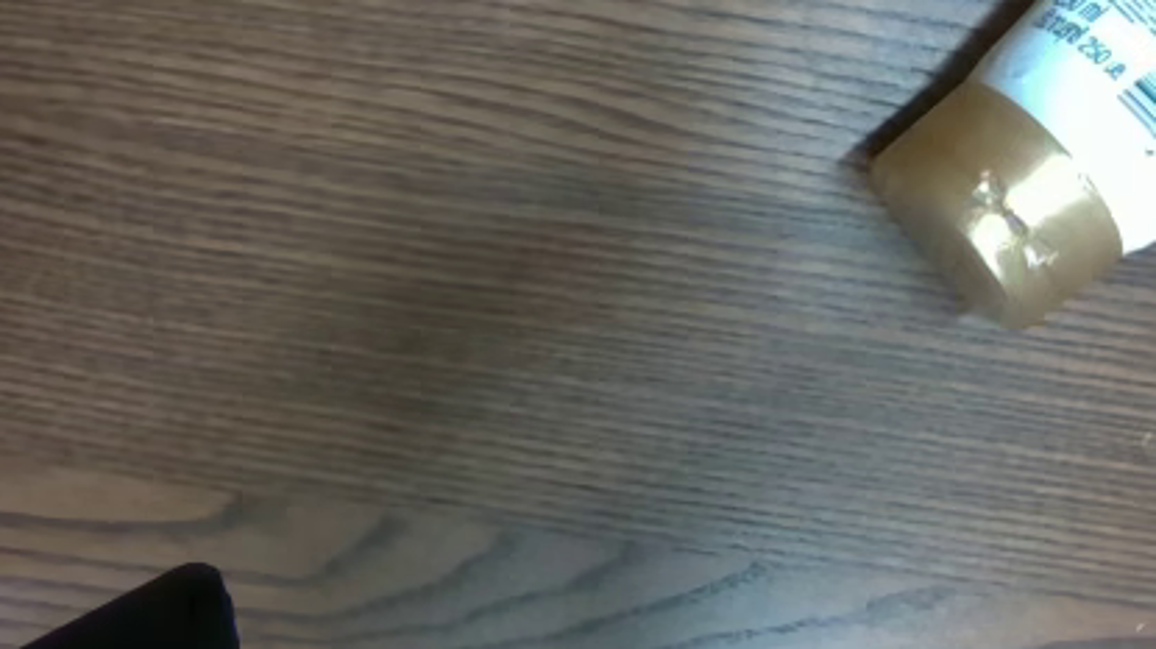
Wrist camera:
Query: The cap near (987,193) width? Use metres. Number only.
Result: 0.045
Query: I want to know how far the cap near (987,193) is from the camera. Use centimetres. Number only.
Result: 16.9
